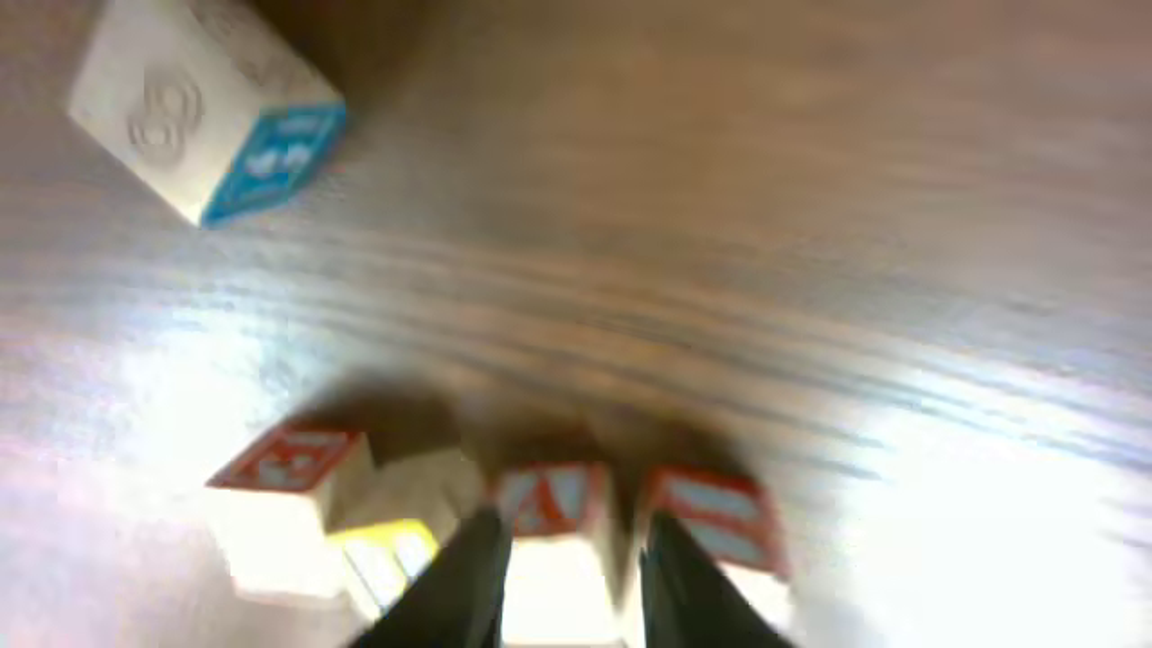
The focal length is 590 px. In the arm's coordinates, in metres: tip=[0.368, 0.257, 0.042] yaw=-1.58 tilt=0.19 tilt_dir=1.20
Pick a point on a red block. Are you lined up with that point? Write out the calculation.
Red block: pixel (555, 522)
Spot straight below the gripper: (607, 397)
Gap right in the image ≈ -0.008 m
Gap up in the image ≈ -0.020 m
Image right, in the arm's axes = (cos(yaw), sin(yaw)) = (cos(-1.58), sin(-1.58)) = (-0.009, -1.000)
Image up, in the arm's axes = (-sin(yaw), cos(yaw)) = (1.000, -0.009)
Move = gap right × image right + gap up × image up = -0.008 × (-0.009, -1.000) + (-0.020) × (1.000, -0.009) = (-0.020, 0.008) m
Goal = tip + move = (0.368, 0.257) + (-0.020, 0.008) = (0.348, 0.265) m
Length of the move = √((-0.020)² + 0.008²) = 0.022 m
Lined up (within 0.02 m)? 0.022 ≥ 0.02, so no
